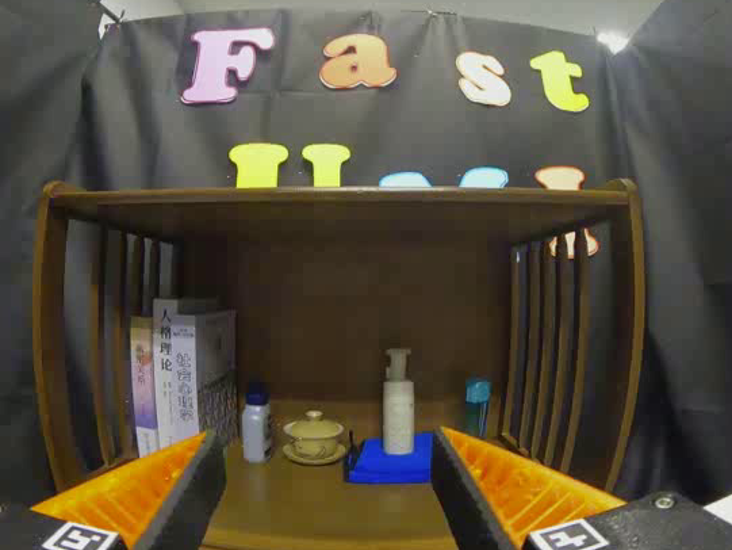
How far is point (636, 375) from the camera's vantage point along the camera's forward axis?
0.330 m

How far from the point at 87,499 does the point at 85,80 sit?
1371 mm

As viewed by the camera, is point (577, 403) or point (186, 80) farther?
point (186, 80)

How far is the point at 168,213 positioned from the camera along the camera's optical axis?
0.398 meters

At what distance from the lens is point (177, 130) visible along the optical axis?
3.403 ft

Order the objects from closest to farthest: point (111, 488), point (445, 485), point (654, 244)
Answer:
1. point (111, 488)
2. point (445, 485)
3. point (654, 244)

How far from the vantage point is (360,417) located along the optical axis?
674mm

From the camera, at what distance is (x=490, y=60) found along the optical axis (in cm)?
116.7

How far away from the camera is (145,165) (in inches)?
40.26

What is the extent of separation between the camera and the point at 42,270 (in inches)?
12.97

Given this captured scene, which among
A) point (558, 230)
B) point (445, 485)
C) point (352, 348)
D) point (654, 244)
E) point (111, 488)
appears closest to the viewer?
point (111, 488)

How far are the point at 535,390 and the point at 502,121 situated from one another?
35.79 inches

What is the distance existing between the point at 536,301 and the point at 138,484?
54.5 centimetres

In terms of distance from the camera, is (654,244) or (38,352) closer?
(38,352)

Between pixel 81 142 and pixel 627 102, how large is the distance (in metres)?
1.672

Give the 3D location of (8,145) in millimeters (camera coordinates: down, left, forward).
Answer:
(-347, 858, 769)

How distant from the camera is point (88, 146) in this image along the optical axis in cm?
97.8

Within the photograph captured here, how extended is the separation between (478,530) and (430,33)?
1.423 metres

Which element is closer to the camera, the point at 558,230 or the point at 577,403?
the point at 577,403

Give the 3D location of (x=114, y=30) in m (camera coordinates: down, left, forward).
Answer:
(-0.887, 0.787, 1.034)

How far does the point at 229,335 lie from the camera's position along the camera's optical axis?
2.038ft

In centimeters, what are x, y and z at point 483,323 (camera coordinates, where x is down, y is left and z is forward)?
(8.8, -18.6, 68.1)

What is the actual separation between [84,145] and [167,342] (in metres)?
0.857
